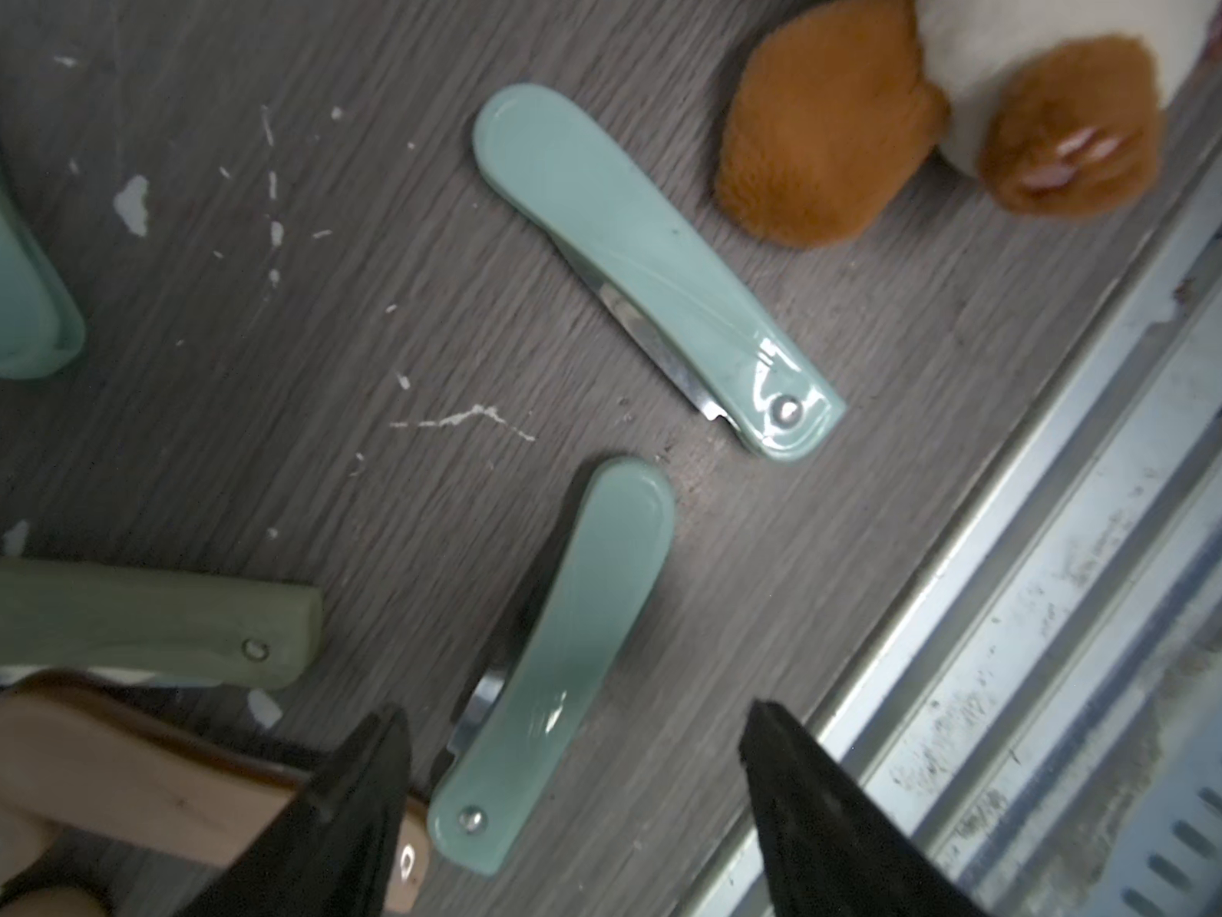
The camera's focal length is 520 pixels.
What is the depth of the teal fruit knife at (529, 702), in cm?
11.9
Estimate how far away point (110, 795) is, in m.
0.109
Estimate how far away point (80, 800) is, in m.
0.108
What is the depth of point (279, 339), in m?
0.111
